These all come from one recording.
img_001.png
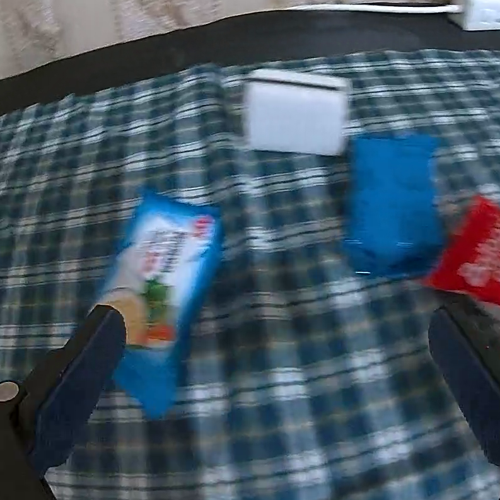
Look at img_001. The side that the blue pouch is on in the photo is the right.
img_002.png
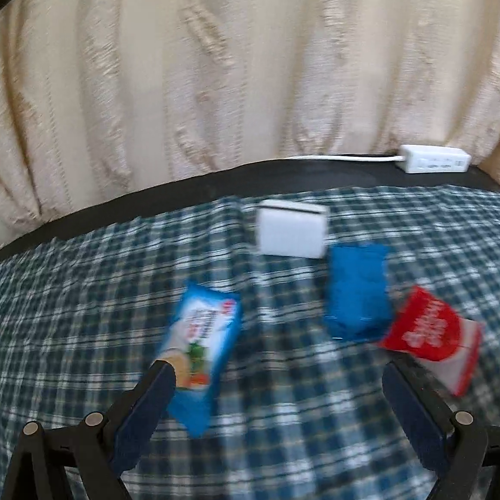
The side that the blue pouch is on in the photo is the right.
